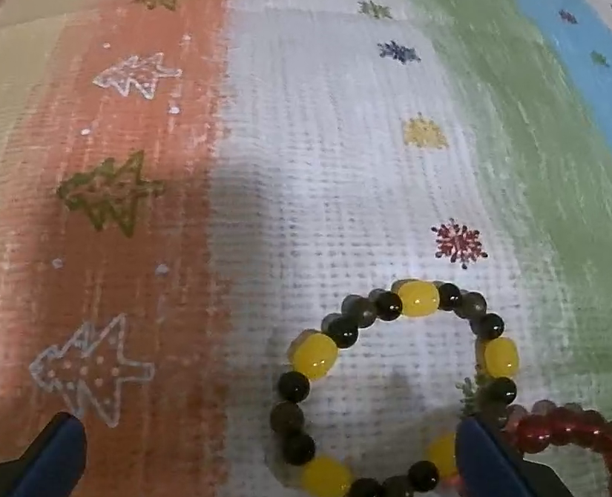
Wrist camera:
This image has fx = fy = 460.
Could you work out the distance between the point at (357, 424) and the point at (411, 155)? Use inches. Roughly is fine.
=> 5 in
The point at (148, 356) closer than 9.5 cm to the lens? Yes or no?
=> no
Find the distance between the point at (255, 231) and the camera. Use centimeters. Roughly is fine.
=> 16 cm
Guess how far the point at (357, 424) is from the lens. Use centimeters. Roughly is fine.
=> 13 cm
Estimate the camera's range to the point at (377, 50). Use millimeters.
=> 230 mm
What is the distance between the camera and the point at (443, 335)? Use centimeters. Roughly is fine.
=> 15 cm
